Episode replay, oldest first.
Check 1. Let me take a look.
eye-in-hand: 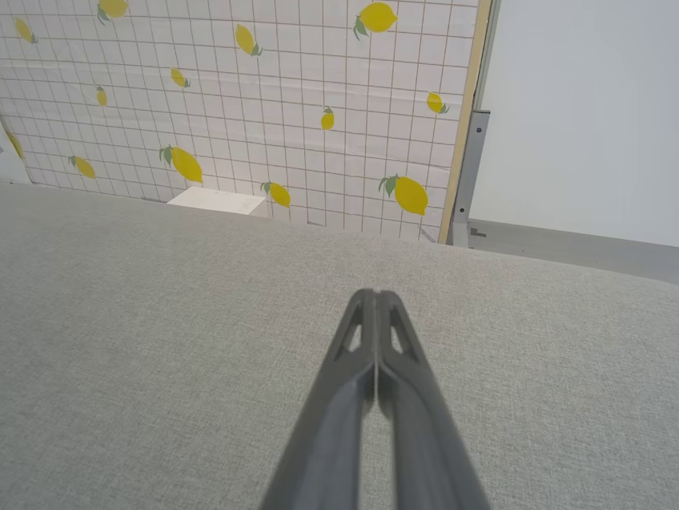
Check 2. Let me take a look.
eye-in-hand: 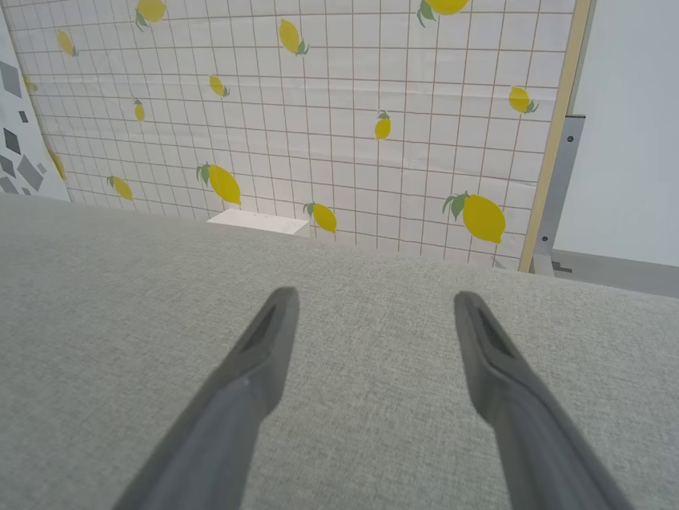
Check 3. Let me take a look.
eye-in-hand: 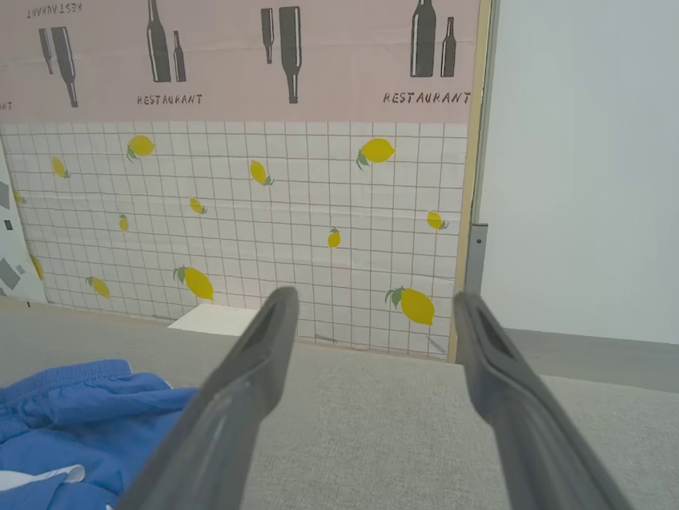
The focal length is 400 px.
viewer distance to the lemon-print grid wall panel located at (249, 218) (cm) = 100
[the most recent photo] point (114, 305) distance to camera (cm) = 123
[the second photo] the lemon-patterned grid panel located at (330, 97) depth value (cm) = 76
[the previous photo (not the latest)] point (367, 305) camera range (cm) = 23
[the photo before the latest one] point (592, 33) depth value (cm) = 69
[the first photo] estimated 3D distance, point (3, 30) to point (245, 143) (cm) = 68
